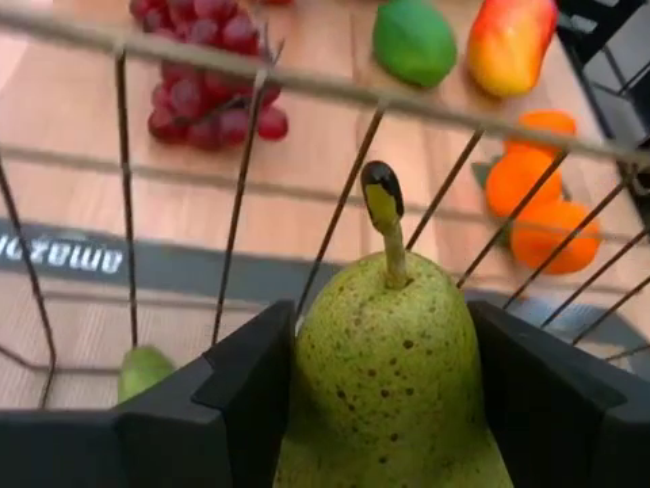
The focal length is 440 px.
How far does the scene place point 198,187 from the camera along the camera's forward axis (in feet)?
0.73

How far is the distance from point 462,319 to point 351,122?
21.7 cm

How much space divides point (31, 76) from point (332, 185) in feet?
0.54

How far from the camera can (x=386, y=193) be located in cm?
7.5

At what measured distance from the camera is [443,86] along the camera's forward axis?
336 millimetres

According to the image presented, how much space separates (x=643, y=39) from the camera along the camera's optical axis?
7.922 feet

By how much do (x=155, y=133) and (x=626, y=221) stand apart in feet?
1.07

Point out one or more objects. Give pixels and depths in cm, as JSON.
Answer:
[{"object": "green speckled pear", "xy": [383, 359], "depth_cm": 7.8}]

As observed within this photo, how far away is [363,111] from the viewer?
11.49 inches

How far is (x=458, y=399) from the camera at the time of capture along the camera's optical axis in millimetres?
80

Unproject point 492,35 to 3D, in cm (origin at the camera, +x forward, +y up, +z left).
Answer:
(32.2, 15.5, -12.4)

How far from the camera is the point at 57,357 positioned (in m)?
0.17

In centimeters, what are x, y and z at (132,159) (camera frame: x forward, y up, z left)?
(22.0, 4.2, 9.5)

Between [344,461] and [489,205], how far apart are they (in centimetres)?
22.7

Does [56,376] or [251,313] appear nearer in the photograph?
[56,376]

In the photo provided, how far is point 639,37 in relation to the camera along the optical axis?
248.2cm

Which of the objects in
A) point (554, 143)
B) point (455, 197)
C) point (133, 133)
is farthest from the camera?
point (455, 197)

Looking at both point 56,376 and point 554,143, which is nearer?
point 554,143
